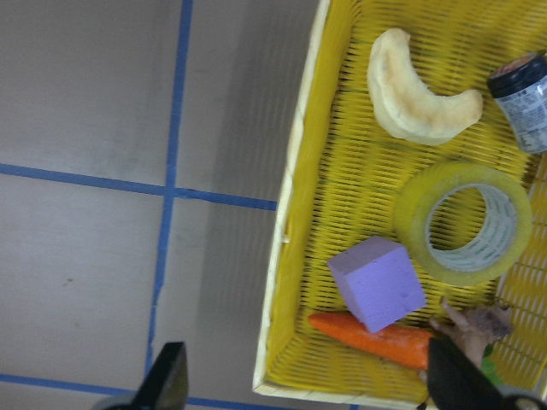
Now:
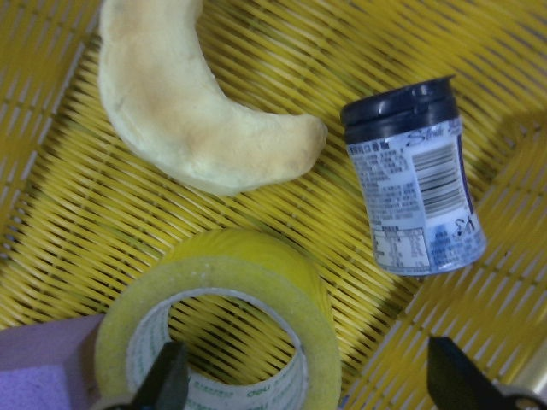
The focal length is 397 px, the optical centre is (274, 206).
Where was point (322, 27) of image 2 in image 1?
[459, 43]
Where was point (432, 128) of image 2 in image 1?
[544, 78]
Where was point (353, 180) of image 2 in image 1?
[492, 116]
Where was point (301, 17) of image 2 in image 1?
[446, 41]
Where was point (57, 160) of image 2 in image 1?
[333, 158]
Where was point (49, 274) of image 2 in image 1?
[342, 222]
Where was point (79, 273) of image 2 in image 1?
[357, 217]
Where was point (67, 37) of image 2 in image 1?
[332, 90]
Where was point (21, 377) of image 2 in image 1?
[388, 257]
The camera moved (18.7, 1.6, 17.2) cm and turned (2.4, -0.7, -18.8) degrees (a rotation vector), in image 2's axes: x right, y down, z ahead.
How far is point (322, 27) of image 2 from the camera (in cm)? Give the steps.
Same point in image 1: (459, 43)
Lens distortion: small
Corrected for the turn = (459, 43) rotated by (-2.4, 0.7, 18.8) degrees = (502, 129)
Shift in x = 502 − 322 = 180 px
Pixels from centre = 502 − 274 = 228 px
Depth = (focal length × move right − pixels from centre × move ahead) ÷ shift = (397 × 18.7 − 228 × 17.2) ÷ 180 = (7423.9 − 3921.6) ÷ 180 = 3502.3 ÷ 180 = 19.5 cm
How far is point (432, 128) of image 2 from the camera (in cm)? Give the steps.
Same point in image 1: (544, 78)
Lens distortion: small
Corrected for the turn = (544, 78) rotated by (-2.4, 0.7, 18.8) degrees = (573, 189)
Shift in x = 573 − 432 = 141 px
Pixels from centre = 573 − 274 = 299 px
Depth = (focal length × move right − pixels from centre × move ahead) ÷ shift = (397 × 18.7 − 299 × 17.2) ÷ 141 = (7423.9 − 5142.8) ÷ 141 = 2281.1 ÷ 141 = 16.2 cm
